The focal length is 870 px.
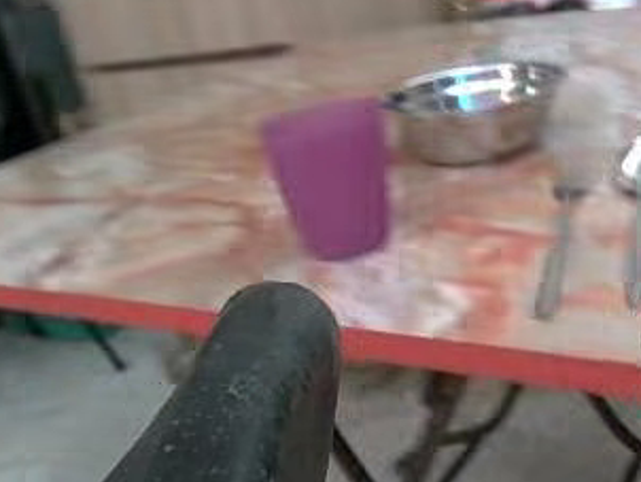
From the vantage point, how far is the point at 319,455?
8.4cm

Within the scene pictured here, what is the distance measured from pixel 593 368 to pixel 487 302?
79 mm

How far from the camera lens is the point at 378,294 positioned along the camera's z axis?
1.460ft

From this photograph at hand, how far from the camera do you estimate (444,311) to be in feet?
1.346

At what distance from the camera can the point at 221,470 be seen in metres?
0.064

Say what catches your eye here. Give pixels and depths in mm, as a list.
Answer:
- cup (330, 179): 475 mm

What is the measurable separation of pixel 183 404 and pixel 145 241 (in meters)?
0.539

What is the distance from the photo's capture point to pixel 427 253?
1.566 ft

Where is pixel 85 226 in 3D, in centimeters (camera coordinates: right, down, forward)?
(-17.3, -1.0, 67.6)

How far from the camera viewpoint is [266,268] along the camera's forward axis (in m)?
0.508

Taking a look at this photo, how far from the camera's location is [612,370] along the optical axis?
1.093ft

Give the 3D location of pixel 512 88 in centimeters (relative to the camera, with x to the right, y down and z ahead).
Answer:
(14.9, -11.9, 66.3)

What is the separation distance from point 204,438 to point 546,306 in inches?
13.50

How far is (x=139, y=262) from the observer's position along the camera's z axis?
571mm

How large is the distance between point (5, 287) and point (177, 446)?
55.8cm
